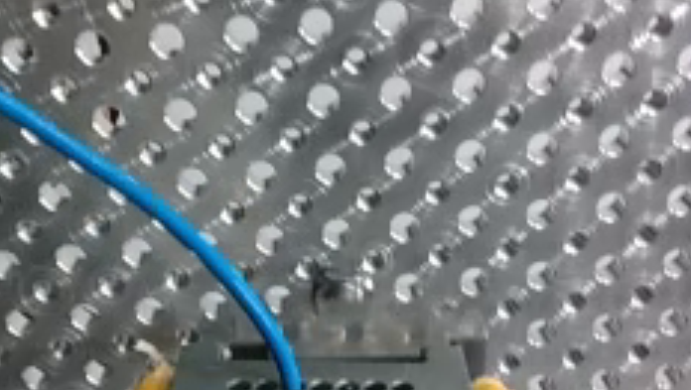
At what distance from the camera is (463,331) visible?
0.272m

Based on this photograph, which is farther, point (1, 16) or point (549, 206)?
point (549, 206)

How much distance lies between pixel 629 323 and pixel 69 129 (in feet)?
0.567

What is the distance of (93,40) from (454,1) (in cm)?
9.4

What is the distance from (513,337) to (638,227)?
1.91 inches

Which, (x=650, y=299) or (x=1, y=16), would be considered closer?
(x=1, y=16)

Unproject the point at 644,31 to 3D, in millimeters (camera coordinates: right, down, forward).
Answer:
(78, -42, 242)

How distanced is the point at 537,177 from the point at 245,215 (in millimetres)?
83

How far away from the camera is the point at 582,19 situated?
24.0 cm

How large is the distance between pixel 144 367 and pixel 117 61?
0.095 metres

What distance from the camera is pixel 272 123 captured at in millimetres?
247

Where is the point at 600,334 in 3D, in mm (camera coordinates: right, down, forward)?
(78, 43, 274)

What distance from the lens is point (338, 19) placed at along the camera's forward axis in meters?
0.238

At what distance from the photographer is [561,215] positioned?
259 millimetres

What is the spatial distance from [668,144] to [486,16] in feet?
0.206

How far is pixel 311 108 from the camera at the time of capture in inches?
9.65

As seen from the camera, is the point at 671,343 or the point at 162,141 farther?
the point at 671,343

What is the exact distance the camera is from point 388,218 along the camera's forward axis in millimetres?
258

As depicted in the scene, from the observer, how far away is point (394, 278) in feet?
0.867

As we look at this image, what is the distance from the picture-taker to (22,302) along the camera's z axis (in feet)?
0.865

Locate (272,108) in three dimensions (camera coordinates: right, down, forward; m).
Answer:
(-0.020, -0.023, 0.245)
